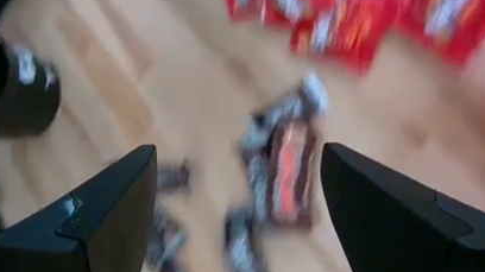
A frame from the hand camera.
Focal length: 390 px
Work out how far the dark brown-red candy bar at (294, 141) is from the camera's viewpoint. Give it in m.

Estimated at 0.314 meters.

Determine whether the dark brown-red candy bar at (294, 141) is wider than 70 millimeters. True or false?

false

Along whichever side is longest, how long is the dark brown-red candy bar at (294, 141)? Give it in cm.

close to 8.8 centimeters

